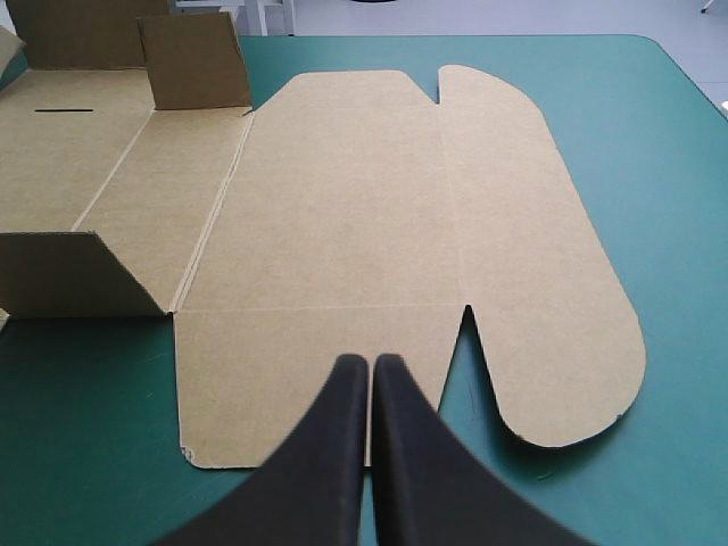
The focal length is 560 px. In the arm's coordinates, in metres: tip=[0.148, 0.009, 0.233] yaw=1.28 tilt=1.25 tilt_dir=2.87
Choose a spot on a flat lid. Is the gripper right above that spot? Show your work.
Flat lid: pixel (340, 204)
Going straight down, the gripper lands: below the image
Error right in the image ~ -0.027 m
Error up in the image ~ 0.286 m
Image right, in the arm's axes = (cos(yaw), sin(yaw)) = (cos(1.28), sin(1.28)) = (0.287, 0.958)
Image up, in the arm's axes = (-sin(yaw), cos(yaw)) = (-0.958, 0.287)
Move = error right * image right + error up * image up = -0.027 * (0.287, 0.958) + 0.286 * (-0.958, 0.287) = (-0.282, 0.056) m
Goal = tip + move = (0.148, 0.009) + (-0.282, 0.056) = (-0.134, 0.065) m
Distance to move = sqrt((-0.282)**2 + 0.056**2) = 0.288 m
Lined up (within 0.02 m)? 0.288 >= 0.02, so no
